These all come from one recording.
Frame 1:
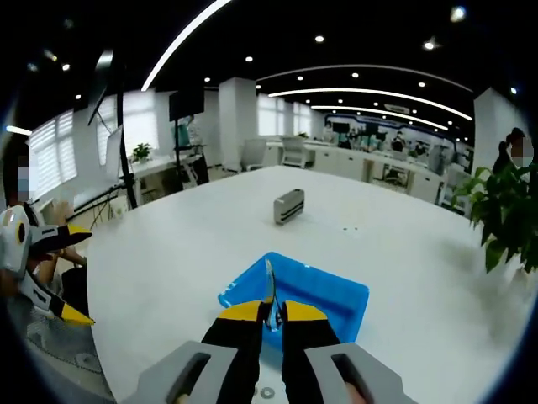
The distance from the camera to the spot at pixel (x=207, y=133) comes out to 13.4 ft.
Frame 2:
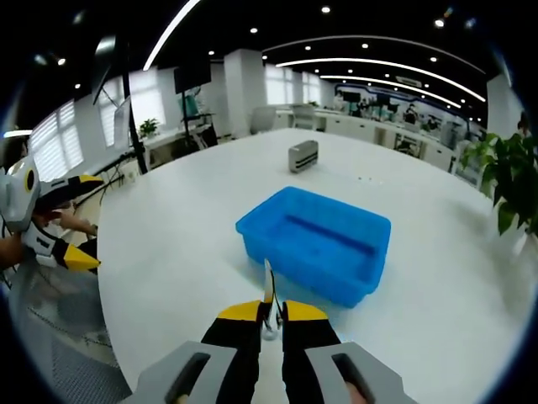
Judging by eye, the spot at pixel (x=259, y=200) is 1.1 ft from the camera.
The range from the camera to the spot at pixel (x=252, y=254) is 0.7 ft.
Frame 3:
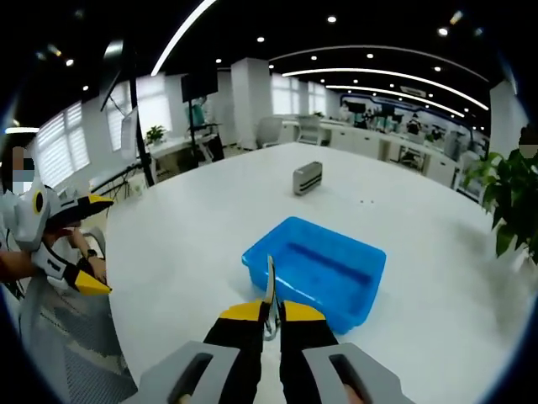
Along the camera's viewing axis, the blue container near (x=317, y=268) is 0.9 ft out.
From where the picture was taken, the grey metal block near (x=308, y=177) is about 1.5 ft away.
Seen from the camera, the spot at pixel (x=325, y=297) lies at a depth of 0.7 ft.
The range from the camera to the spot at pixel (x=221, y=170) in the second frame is 1.6 ft.
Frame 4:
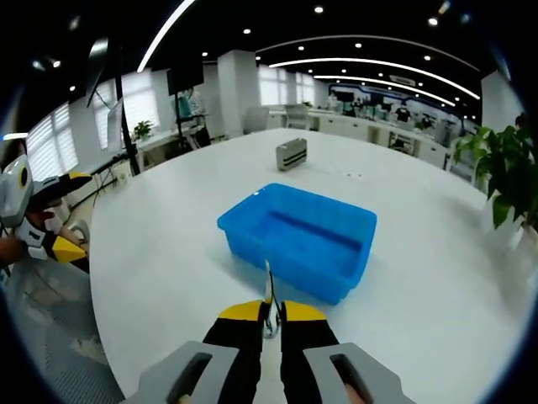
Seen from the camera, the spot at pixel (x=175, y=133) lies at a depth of 5.5 ft.
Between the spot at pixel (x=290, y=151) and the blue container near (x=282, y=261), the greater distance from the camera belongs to the spot at pixel (x=290, y=151).
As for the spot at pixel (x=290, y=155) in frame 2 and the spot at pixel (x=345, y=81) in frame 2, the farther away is the spot at pixel (x=345, y=81) in frame 2.
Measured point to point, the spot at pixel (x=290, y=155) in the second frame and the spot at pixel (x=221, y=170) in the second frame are 0.7 ft apart.
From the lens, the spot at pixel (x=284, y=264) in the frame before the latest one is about 0.9 ft away.
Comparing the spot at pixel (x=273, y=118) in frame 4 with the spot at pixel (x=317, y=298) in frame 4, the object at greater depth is the spot at pixel (x=273, y=118) in frame 4.
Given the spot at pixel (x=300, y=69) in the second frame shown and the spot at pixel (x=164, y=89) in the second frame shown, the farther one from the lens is the spot at pixel (x=300, y=69) in the second frame shown.
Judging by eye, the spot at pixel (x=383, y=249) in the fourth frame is 0.7 ft from the camera.
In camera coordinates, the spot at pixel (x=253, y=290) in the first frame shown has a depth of 0.9 ft.
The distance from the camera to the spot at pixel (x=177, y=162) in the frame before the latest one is 7.7 ft.
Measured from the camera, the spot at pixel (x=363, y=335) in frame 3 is 0.5 ft away.
